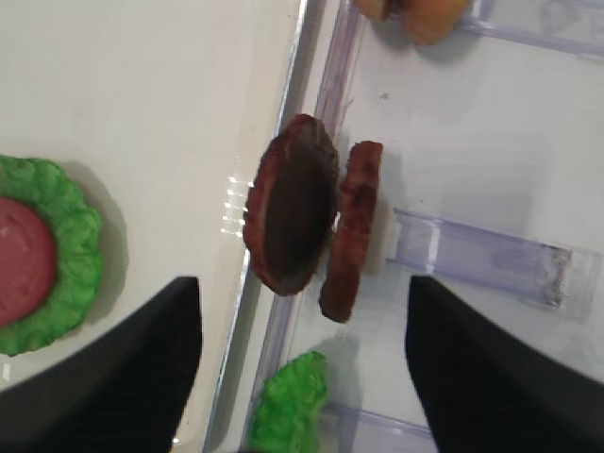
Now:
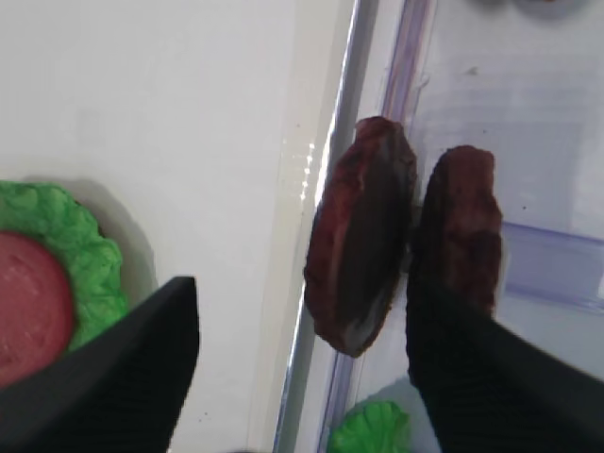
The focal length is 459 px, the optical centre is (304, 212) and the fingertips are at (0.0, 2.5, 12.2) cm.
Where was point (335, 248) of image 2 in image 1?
[265, 193]
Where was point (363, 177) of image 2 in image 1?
[288, 149]
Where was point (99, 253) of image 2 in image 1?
[82, 219]
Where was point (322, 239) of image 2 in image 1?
[256, 189]
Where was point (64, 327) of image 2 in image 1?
[46, 280]
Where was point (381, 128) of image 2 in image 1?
[304, 120]
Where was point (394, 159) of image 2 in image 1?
[317, 147]
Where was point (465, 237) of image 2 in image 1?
[352, 188]
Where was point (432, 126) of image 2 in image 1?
[354, 135]
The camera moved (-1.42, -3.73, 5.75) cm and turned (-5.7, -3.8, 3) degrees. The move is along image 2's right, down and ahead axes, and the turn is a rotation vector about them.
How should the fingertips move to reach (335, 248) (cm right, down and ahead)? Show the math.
Match in image 1: (265, 193)
Lens distortion: small
Without the rotation = (265, 193) rotated by (5.7, 3.8, -3) degrees = (293, 148)
Parallax in y = 148 − 248 = -100 px
Pixels from centre = 148 − 212 = -64 px
Depth = (focal length × move down − pixels from centre × move ahead) / parallax = (459 × (-3.73) − (-64) × 5.75) / (-100) = (-1712.07 − (-368)) / (-100) = -1344.07 / (-100) = 13.4 cm
Right of the camera = (x − centre x) × depth / focal length = (335 − 304) × 13.4 / 459 = 0.9 cm
Down from the camera = (y − centre y) × depth / focal length = (248 − 212) × 13.4 / 459 = 1.1 cm
Offset = (right, down, depth) − fingertips = (0.9, 1.1, 13.4) − (0.0, 2.5, 12.2) = (0.9, -1.4, 1.2) cm
Would closing now pinch that exact spot? no
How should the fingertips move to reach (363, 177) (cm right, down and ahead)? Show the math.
Match in image 1: (288, 149)
Lens distortion: small
Without the rotation = (288, 149) rotated by (5.7, 3.8, -3) degrees = (314, 102)
Parallax in y = 102 − 177 = -75 px
Pixels from centre = 102 − 212 = -110 px
Depth = (focal length × move down − pixels from centre × move ahead) / parallax = (459 × (-3.73) − (-110) × 5.75) / (-75) = (-1712.07 − (-632.5)) / (-75) = -1079.57 / (-75) = 14.4 cm
Right of the camera = (x − centre x) × depth / focal length = (363 − 304) × 14.4 / 459 = 1.9 cm
Down from the camera = (y − centre y) × depth / focal length = (177 − 212) × 14.4 / 459 = -1.1 cm
Offset = (right, down, depth) − fingertips = (1.9, -1.1, 14.4) − (0.0, 2.5, 12.2) = (1.9, -3.6, 2.2) cm
Would closing now pinch that exact spot? no
